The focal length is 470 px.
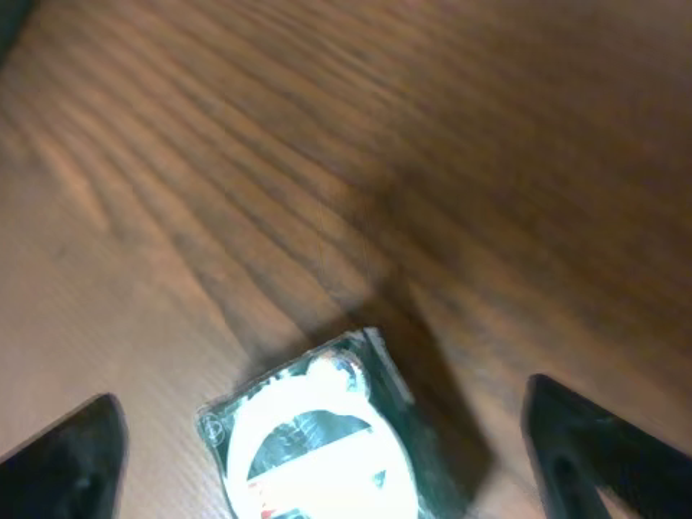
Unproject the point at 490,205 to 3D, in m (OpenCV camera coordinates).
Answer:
(0.044, -0.017, 0.146)

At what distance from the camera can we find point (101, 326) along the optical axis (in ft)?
0.619

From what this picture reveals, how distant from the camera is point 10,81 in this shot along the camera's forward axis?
0.214m

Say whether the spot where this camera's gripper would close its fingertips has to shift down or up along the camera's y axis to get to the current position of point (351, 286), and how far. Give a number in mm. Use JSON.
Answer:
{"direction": "up", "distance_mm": 25}

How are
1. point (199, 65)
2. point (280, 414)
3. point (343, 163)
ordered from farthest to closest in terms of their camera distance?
point (199, 65) → point (343, 163) → point (280, 414)

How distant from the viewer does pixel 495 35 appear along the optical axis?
149mm

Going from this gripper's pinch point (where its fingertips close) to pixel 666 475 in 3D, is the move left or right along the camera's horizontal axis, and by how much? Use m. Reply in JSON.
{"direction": "right", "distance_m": 0.051}

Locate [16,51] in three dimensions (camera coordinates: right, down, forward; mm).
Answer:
(-160, -101, 214)

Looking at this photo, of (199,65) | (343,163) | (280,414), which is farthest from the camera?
(199,65)

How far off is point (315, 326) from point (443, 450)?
0.056m

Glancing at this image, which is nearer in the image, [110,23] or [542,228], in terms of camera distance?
[542,228]

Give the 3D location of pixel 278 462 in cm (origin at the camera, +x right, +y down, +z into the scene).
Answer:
(-2.0, 5.9, 13.5)

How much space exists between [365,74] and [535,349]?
10.4cm

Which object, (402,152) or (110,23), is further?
(110,23)

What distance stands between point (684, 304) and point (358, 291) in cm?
9.0

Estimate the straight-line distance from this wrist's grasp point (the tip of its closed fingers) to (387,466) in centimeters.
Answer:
4.0

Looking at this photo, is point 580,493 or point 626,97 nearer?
point 580,493

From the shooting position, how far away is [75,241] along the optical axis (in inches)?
7.71

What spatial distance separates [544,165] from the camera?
143 millimetres

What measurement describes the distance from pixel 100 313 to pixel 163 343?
1.37 inches

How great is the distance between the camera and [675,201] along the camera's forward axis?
0.132 meters

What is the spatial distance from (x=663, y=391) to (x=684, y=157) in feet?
0.208

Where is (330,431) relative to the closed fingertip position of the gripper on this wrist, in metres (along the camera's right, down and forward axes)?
(0.003, 0.014, 0.035)

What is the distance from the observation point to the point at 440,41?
0.504 ft

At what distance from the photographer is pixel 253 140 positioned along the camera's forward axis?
172 millimetres

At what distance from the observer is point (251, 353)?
167mm

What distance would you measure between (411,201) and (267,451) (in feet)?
0.293
